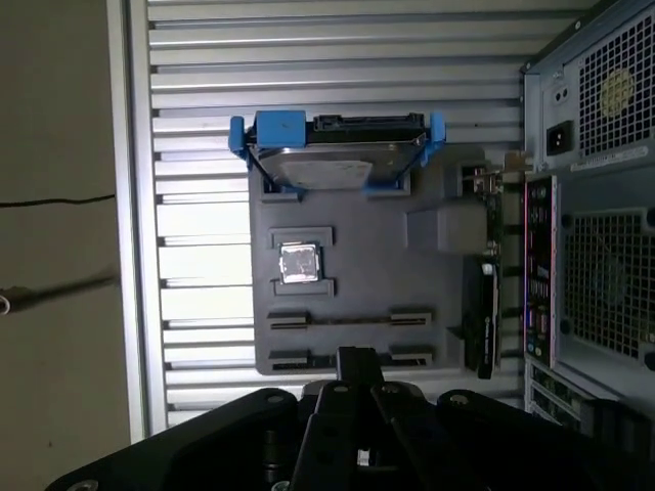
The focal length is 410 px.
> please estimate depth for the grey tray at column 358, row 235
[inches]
14.5 in
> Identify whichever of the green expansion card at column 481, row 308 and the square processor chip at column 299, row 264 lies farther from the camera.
the square processor chip
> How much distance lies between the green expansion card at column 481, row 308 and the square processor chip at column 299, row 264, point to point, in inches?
6.1 in
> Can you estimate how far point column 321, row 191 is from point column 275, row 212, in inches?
1.8 in
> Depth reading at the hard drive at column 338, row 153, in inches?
9.1 in
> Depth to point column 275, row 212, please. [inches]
14.4 in
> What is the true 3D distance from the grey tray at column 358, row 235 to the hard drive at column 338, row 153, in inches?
5.7 in
